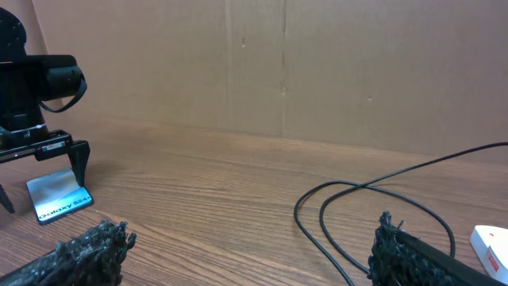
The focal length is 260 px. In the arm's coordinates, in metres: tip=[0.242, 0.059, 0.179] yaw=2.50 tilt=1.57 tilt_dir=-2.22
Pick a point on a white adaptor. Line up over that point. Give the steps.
White adaptor: pixel (489, 237)
Where the gripper would land: below the image
Offset right in the image ≈ 0.282 m
Offset up in the image ≈ 0.161 m
Image right, in the arm's axes = (cos(yaw), sin(yaw)) = (cos(2.50), sin(2.50)) = (-0.801, 0.598)
Image up, in the arm's axes = (-sin(yaw), cos(yaw)) = (-0.598, -0.801)
Move = offset right × image right + offset up × image up = 0.282 × (-0.801, 0.598) + 0.161 × (-0.598, -0.801) = (-0.322, 0.040) m
Goal = tip + move = (0.242, 0.059) + (-0.322, 0.040) = (-0.080, 0.099) m
Distance to move = √((-0.322)² + 0.040²) = 0.324 m
Lined up to begin with (within 0.02 m)? 0.324 ≥ 0.02, so no
